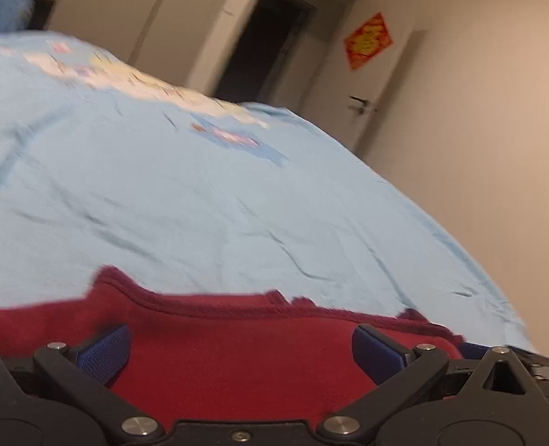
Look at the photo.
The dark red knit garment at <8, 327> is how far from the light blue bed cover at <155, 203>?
20 cm
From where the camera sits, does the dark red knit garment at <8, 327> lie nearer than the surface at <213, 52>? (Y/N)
Y
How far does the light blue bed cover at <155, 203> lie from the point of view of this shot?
29 cm
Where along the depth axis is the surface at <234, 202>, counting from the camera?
39 cm
